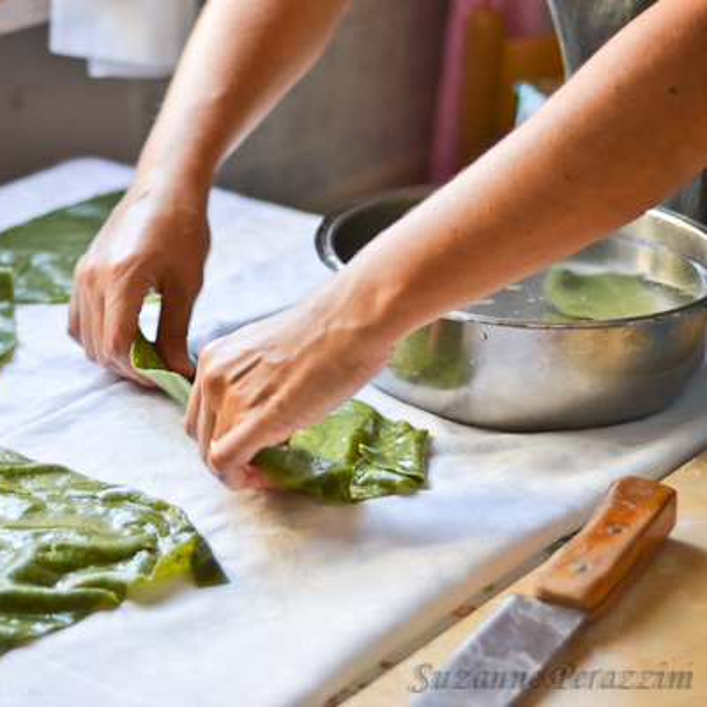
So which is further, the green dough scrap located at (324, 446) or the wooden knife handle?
the green dough scrap
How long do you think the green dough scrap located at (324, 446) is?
0.22 metres
